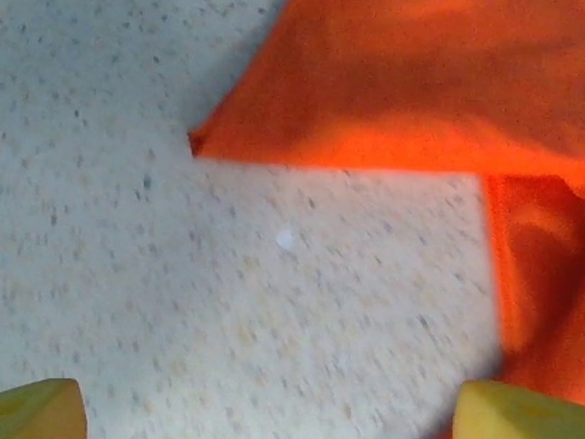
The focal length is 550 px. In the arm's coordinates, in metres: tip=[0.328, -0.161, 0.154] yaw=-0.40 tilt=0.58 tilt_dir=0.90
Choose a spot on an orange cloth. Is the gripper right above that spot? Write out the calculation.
Orange cloth: pixel (470, 40)
Where the gripper would land: (209, 317)
Offset right in the picture ≈ 0.116 m
Offset up in the picture ≈ 0.124 m
Picture right, in the arm's axes = (cos(yaw), sin(yaw)) = (cos(-0.40), sin(-0.40)) = (0.921, -0.389)
Picture up, in the arm's axes = (-sin(yaw), cos(yaw)) = (0.389, 0.921)
Move = offset right × picture right + offset up × picture up = 0.116 × (0.921, -0.389) + 0.124 × (0.389, 0.921) = (0.155, 0.069) m
New position = tip + move = (0.328, -0.161) + (0.155, 0.069) = (0.483, -0.092) m
Length of the move = √(0.155² + 0.069²) = 0.170 m
Lined up (within 0.02 m)? 0.170 ≥ 0.02, so no
